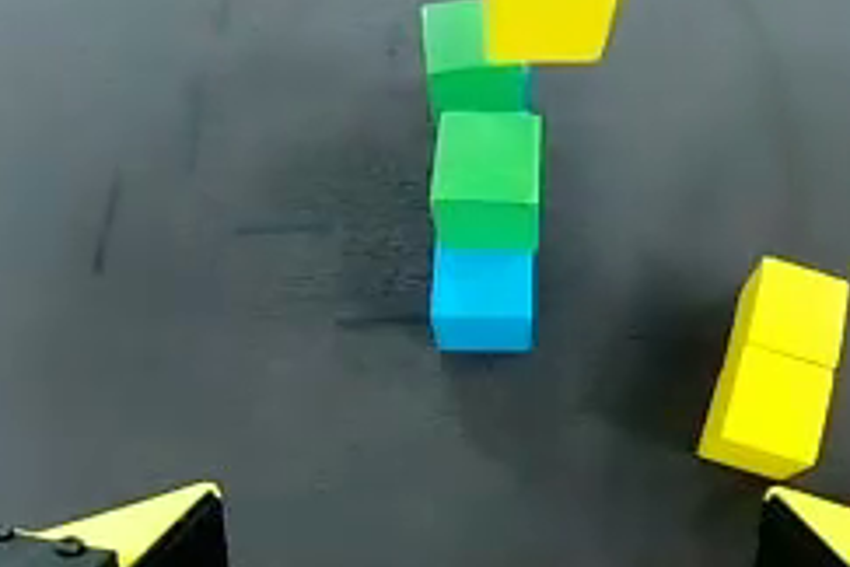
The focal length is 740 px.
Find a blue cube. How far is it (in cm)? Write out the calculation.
Pixel: (480, 285)
Edge pixels: (431, 299), (533, 299)
Apparent size = 533 - 431 = 102 px
True size ≈ 3.0 cm
Depth = focal length * true size / apparent size = 740 * 3.0 / 102 = 21.8 cm
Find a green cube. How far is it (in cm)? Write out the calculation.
Pixel: (491, 152)
Edge pixels: (486, 113), (486, 250)
Apparent size = 250 - 113 = 137 px
True size ≈ 4.0 cm
Depth = focal length * true size / apparent size = 740 * 4.0 / 137 = 21.6 cm
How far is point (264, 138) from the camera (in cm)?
28.7
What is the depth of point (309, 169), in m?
0.279
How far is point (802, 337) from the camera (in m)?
0.209
